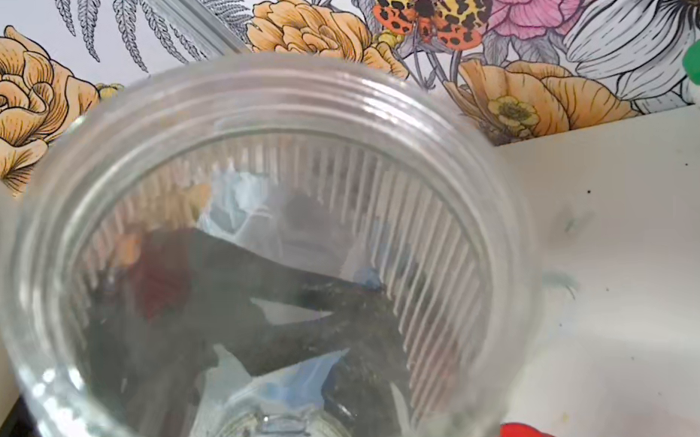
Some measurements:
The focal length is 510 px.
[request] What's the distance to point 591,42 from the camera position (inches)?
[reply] About 19.7in
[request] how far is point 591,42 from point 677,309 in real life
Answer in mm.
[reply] About 250mm
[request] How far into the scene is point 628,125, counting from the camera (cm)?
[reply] About 53.7cm
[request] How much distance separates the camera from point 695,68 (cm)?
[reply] About 38.0cm
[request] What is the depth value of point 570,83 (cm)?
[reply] About 55.4cm
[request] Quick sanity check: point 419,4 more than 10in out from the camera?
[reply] Yes
